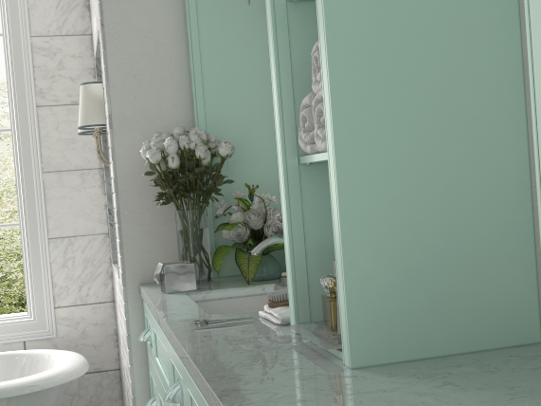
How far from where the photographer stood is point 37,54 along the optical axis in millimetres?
4661

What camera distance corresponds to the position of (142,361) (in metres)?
3.61

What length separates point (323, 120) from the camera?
6.20 ft

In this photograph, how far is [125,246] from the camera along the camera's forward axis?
358 cm

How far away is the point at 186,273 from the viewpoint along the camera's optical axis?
322 cm

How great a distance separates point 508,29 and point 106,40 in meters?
2.16

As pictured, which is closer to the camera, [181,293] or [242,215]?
[181,293]

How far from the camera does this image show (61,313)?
470 cm

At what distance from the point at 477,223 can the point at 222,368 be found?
0.63 m

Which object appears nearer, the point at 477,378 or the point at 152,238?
the point at 477,378

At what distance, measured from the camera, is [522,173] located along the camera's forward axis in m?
1.80

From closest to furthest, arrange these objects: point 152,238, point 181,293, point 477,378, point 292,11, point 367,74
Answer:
point 477,378, point 367,74, point 292,11, point 181,293, point 152,238

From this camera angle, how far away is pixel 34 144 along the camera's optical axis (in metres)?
4.66

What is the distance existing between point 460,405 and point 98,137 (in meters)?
2.86

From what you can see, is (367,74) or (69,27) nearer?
(367,74)

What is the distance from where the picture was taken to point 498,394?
1439mm

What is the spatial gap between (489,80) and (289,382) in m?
0.76

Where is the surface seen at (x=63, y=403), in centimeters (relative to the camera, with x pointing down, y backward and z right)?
(112, -471, -115)

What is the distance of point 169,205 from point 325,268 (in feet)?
5.16

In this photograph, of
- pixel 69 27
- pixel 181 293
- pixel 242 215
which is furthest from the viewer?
pixel 69 27

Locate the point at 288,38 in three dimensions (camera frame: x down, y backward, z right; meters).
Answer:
(-0.42, -2.14, 0.05)

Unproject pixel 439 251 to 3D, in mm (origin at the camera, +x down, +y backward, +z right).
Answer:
(103, -1756, 355)

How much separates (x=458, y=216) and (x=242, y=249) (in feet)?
5.91
